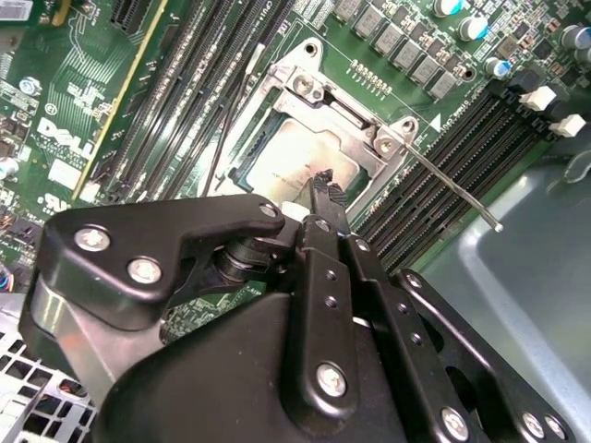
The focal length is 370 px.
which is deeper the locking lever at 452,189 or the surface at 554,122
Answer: The locking lever at 452,189 is deeper.
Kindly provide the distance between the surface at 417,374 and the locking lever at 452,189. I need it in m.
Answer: It's about 0.125 metres.
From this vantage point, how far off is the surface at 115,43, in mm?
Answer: Roughly 152 millimetres.
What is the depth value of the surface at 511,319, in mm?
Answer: Looks like 149 millimetres.
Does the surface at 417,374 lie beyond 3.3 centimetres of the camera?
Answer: yes
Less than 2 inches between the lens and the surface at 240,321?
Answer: no
